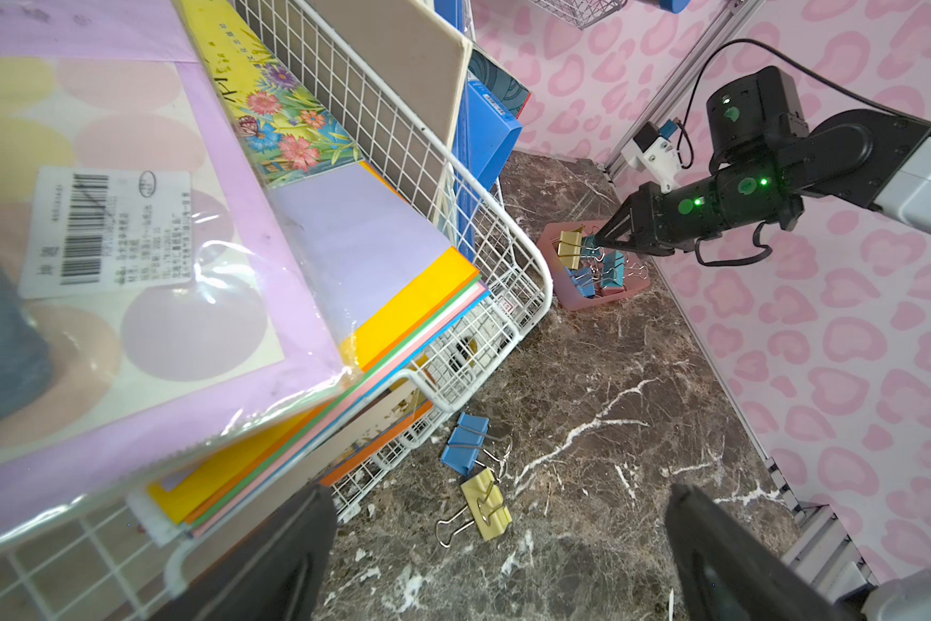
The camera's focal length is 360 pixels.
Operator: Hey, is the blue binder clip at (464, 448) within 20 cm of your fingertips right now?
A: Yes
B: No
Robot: B
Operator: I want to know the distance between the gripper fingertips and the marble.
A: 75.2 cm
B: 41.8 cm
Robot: B
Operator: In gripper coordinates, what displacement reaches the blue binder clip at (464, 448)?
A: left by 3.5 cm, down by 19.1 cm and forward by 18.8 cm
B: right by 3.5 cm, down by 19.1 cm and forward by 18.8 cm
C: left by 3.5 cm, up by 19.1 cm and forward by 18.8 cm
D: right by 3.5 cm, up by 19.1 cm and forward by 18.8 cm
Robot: A
